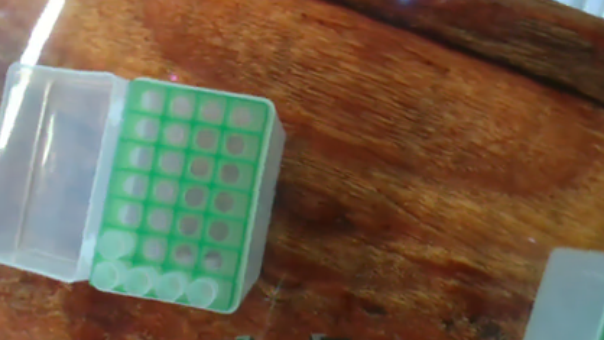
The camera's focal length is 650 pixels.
1. Report the point-to-point distance between pixel (x=195, y=54) and pixel (x=402, y=106). [cm]
16.4 cm.
2. What's the depth of pixel (x=354, y=52) in this frame, in cm?
50.1 cm.
3. How far is pixel (x=483, y=313) from me, looking through this camera, in cm?
48.8 cm.
4. How far into the scene is pixel (x=55, y=18), counting from the camera, in cm?
50.3 cm.
5. Could you estimate how far pixel (x=195, y=54) is from the camera, in cm?
50.3 cm.
6. distance camera pixel (x=515, y=252)
[cm]
49.0 cm.
7. Given 39 cm, is pixel (x=16, y=29) nearer the camera than that?
Nope.
8. Pixel (x=483, y=313) is how far from pixel (x=16, y=29), in cm?
41.5 cm.
